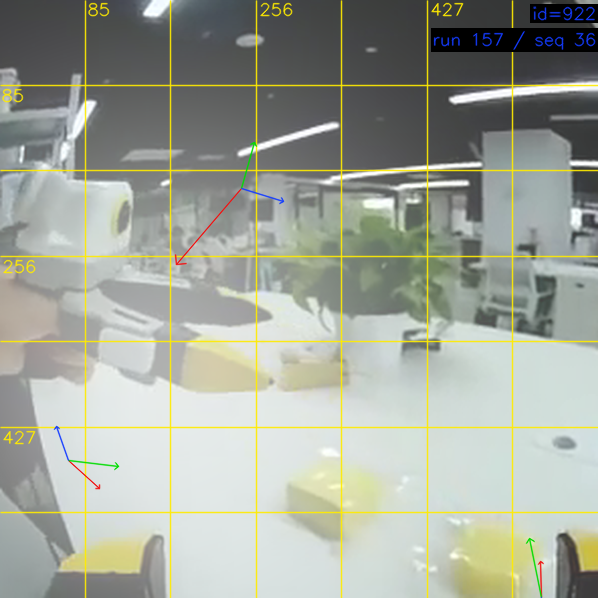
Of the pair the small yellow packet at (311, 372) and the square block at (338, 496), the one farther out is the small yellow packet.
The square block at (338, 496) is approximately 10 centimeters in width.
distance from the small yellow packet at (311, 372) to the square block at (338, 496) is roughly 41 centimeters
